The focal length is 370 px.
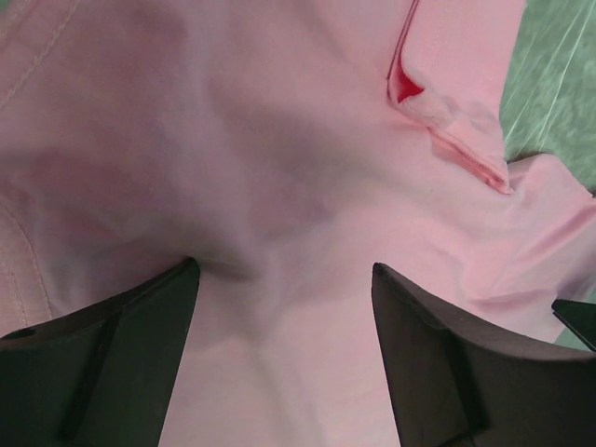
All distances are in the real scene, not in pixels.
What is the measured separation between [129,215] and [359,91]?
104 millimetres

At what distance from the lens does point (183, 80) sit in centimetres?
11.6

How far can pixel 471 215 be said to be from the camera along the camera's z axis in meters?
0.234

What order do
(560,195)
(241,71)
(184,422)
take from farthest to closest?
(560,195) → (184,422) → (241,71)

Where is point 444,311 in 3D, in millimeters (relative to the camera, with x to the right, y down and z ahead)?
(38, 22, 93)

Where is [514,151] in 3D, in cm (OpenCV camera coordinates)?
(14.4, -4.9, 23.9)

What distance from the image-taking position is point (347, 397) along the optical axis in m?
0.263

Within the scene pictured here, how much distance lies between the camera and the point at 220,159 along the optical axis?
13.4 centimetres

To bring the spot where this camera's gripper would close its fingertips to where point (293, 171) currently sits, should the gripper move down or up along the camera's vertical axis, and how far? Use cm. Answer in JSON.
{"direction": "up", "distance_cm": 4.1}

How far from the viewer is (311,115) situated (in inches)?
5.69

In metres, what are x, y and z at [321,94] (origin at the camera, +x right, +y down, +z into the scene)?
(0.010, -0.052, 0.144)

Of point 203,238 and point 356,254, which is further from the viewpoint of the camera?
point 356,254

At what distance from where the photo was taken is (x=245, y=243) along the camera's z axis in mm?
155

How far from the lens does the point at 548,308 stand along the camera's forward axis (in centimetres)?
39.0

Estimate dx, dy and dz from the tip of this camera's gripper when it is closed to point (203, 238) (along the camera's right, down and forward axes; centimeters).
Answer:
(-3.1, -1.3, -0.5)

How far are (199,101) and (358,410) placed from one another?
0.253m

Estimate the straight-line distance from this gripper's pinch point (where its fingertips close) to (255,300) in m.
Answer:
0.033

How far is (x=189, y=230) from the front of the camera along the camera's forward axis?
0.139 meters

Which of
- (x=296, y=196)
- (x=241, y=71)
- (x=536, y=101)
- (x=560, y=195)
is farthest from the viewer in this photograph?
(x=560, y=195)

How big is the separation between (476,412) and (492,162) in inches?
7.29

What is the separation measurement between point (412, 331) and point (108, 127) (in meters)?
0.107

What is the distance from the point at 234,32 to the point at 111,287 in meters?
0.101

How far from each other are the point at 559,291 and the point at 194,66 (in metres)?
0.431

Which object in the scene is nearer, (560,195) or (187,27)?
(187,27)

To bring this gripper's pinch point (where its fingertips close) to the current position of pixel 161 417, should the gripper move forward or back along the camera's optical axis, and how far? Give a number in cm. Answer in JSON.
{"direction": "back", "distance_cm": 3.5}

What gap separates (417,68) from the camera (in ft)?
0.525

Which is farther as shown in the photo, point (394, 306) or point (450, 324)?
point (394, 306)
